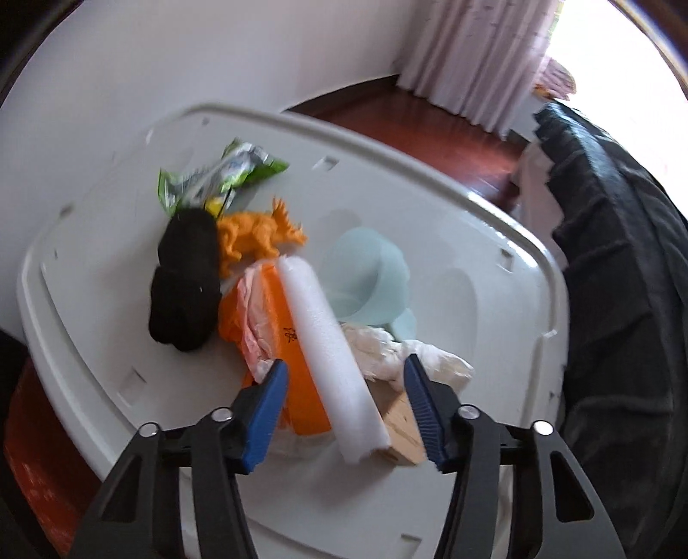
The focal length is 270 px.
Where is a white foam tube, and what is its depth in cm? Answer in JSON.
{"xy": [359, 429], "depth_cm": 10.8}
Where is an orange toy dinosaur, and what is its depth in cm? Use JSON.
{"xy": [244, 233], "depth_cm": 17.6}
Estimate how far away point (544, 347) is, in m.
0.202
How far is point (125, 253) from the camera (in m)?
0.184
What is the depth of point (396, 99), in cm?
127.4
